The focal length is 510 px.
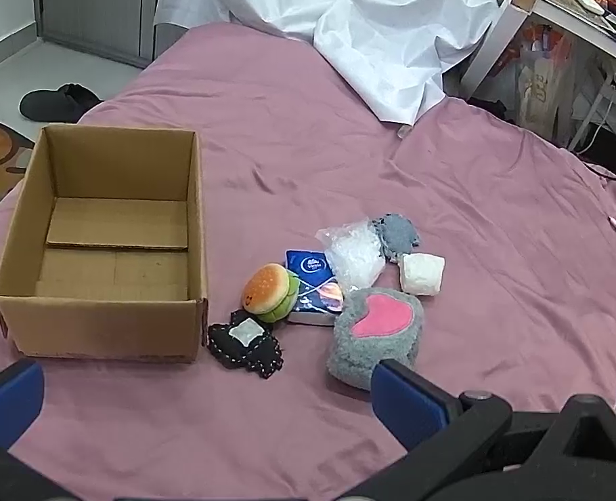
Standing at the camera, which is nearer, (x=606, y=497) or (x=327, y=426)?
(x=606, y=497)

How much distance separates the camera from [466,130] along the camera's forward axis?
0.74 metres

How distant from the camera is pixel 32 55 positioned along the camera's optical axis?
1.45 metres

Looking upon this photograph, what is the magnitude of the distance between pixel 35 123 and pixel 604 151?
5.027ft

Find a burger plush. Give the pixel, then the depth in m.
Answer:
(271,293), 0.423 m

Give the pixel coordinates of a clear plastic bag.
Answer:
(351, 252)

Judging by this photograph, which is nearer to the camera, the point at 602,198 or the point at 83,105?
the point at 602,198

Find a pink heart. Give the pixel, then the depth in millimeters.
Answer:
(377, 327), 389 millimeters

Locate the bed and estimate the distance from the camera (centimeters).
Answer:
(351,144), 65.7 centimeters

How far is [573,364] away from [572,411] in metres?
0.48

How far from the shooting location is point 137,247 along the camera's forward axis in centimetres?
46.2

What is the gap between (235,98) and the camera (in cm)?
67.0

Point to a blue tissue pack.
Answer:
(311,279)

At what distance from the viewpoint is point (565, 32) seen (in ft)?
3.18

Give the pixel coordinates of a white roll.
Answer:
(422, 272)

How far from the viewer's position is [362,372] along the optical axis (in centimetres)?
38.7

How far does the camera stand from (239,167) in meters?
0.56

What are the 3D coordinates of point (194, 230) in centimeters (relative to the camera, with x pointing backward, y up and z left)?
(-41.0, 1.6, 9.3)

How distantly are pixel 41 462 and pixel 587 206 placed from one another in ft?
2.59

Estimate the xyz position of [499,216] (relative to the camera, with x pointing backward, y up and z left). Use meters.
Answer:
(-0.622, 0.042, -0.250)

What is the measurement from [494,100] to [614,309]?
86.9cm

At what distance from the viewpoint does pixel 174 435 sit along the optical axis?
14.30 inches

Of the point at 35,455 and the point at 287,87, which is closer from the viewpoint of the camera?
the point at 35,455
